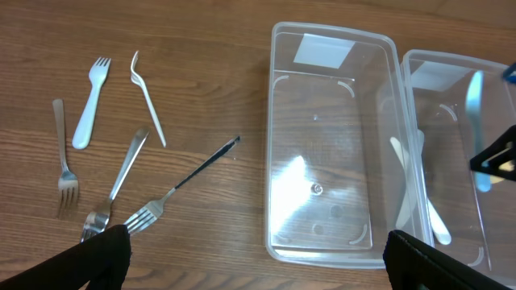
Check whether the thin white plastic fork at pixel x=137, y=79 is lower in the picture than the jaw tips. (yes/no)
No.
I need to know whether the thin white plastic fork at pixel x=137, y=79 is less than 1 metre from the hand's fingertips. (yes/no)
yes
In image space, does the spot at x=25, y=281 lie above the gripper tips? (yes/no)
No.
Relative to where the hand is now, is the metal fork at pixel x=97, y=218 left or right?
The metal fork at pixel x=97, y=218? left.
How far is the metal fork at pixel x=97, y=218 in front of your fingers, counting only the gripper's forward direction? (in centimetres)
19.1 centimetres more.
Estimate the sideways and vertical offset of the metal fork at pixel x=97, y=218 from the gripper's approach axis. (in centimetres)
Go 21.0 centimetres to the left and 16.2 centimetres down.
